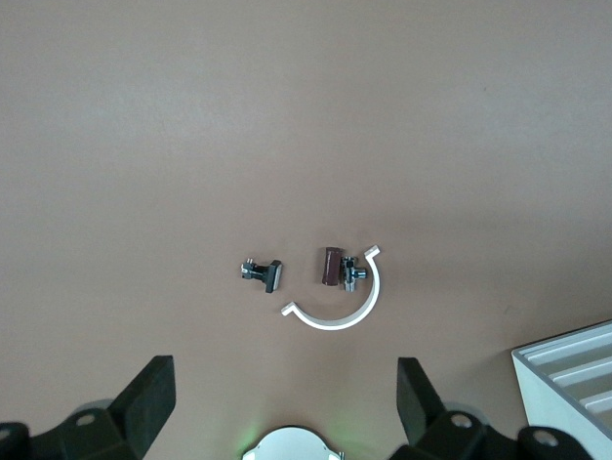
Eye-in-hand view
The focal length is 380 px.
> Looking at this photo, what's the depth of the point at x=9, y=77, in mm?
595mm
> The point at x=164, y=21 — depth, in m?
0.581m
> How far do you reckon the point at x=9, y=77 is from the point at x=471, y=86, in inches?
28.7in
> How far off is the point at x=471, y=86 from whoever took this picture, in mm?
601mm
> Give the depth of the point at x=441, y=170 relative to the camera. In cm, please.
62.6cm
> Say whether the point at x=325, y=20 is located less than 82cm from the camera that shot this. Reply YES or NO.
YES
